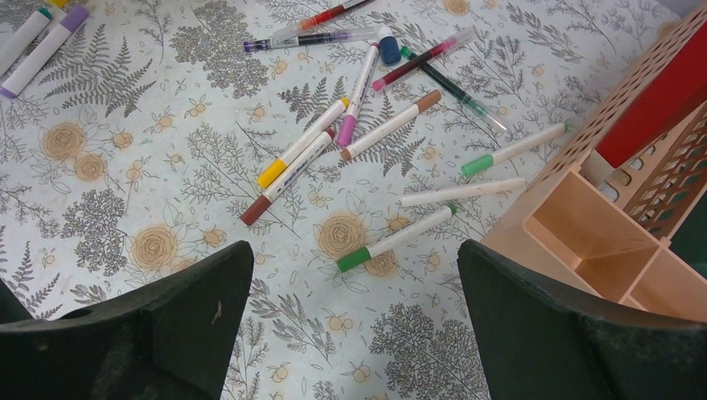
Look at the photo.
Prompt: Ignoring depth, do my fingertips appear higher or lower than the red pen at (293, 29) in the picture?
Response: lower

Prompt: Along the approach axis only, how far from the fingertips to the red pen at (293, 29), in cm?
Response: 30.5 centimeters

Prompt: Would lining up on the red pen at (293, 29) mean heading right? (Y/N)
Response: N

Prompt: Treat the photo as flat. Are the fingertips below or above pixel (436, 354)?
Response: above

